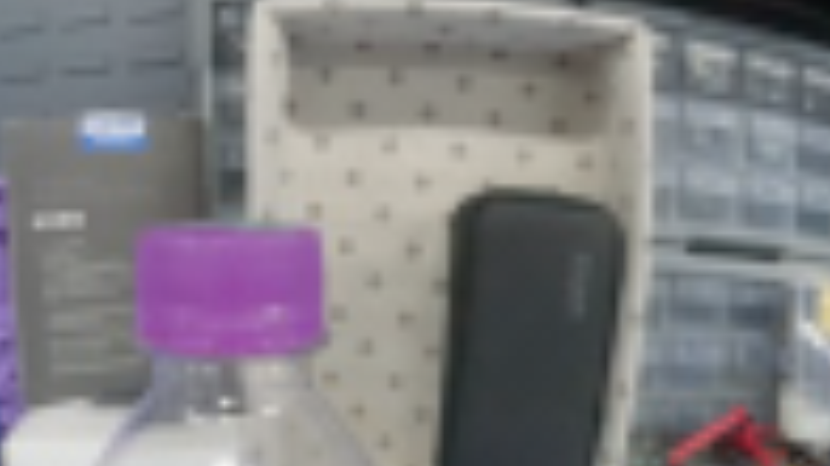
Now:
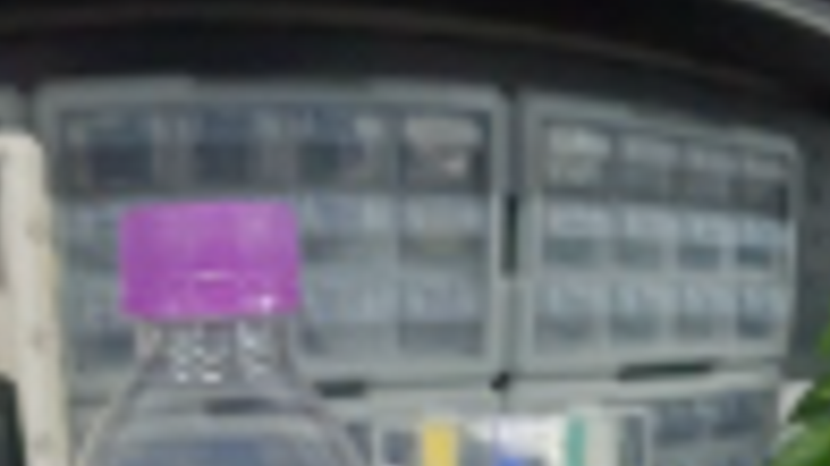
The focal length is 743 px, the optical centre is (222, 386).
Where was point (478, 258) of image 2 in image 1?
out of view
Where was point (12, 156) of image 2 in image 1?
[636, 29]
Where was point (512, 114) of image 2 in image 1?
out of view
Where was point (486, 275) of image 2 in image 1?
out of view
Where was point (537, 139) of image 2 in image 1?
out of view
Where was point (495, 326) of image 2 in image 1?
out of view
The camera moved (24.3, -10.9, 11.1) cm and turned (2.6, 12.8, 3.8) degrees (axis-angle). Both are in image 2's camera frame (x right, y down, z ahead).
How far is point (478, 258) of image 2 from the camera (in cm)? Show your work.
Same point in image 1: out of view, so can't triangulate
Depth ~ 43.2 cm
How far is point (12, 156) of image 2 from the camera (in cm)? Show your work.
Same point in image 1: (636, 29)
Lens distortion: too large to triangulate
Depth ~ 30.7 cm
